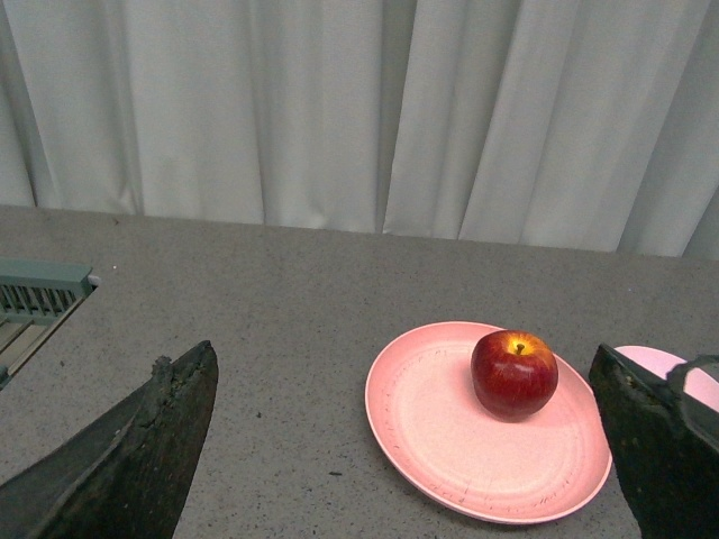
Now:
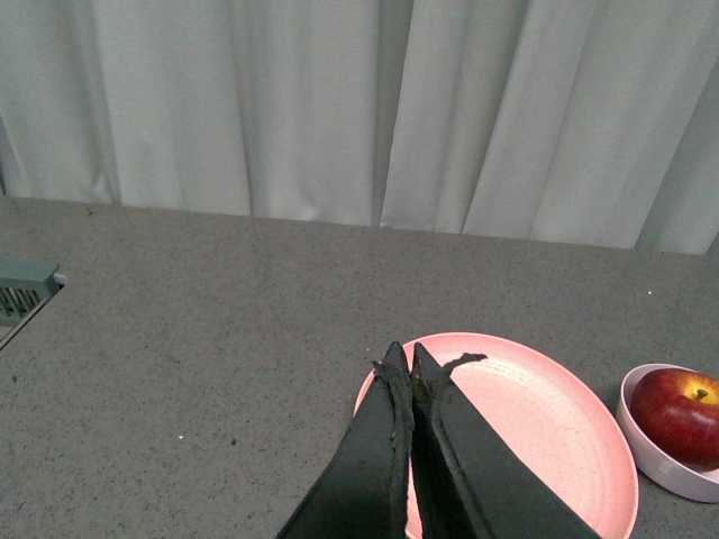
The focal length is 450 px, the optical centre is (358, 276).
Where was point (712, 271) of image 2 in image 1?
[687, 271]
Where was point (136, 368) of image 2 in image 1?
[169, 355]
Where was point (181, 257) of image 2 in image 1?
[202, 261]
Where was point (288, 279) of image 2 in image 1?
[300, 279]
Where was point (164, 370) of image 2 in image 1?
hidden
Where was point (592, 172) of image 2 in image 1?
[575, 181]
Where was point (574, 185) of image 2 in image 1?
[559, 194]
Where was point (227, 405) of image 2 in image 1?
[252, 385]
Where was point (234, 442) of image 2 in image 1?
[259, 415]
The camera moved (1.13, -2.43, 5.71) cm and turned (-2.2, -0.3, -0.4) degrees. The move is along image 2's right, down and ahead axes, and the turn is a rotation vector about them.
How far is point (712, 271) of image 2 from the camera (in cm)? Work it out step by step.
Match in image 1: (687, 271)
Lens distortion: small
Without the rotation = (687, 271) rotated by (2.2, 0.3, 0.4) degrees = (691, 256)
Shift in x = 691 - 712 = -21 px
Pixels from centre = 691 - 358 = 333 px
Depth = (focal length × move right - pixels from centre × move ahead) / shift = (450 × 1.13 - 333 × 5.71) / (-21) = (508.5 - 1901.43) / (-21) = -1392.93 / (-21) = 66.3 cm
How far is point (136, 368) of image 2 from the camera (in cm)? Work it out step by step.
Match in image 1: (169, 355)
Lens distortion: small
Without the rotation = (169, 355) rotated by (2.2, 0.3, 0.4) degrees = (172, 336)
Shift in x = 172 - 136 = 36 px
Pixels from centre = 172 - 358 = -186 px
Depth = (focal length × move right - pixels from centre × move ahead) / shift = (450 × 1.13 - (-186) × 5.71) / 36 = (508.5 - (-1062.06)) / 36 = 1570.56 / 36 = 43.6 cm
